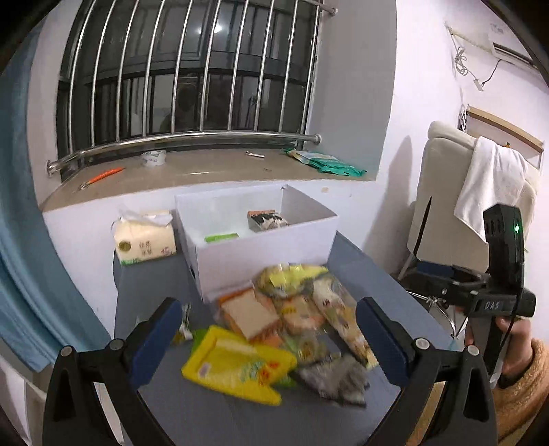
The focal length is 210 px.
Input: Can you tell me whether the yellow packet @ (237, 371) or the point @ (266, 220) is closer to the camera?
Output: yellow packet
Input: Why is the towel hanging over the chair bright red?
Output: It isn't red; it's white.
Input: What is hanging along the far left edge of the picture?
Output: A blue curtain.
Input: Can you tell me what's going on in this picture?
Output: A gripper is held over a grey-blue table with a pile of assorted packets and an open white box, beside a curved window with metal bars.
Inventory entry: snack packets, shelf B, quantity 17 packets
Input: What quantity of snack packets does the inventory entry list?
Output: 17 packets
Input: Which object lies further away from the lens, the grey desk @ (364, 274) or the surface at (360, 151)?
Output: surface at (360, 151)
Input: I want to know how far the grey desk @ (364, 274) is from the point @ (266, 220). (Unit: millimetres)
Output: 268
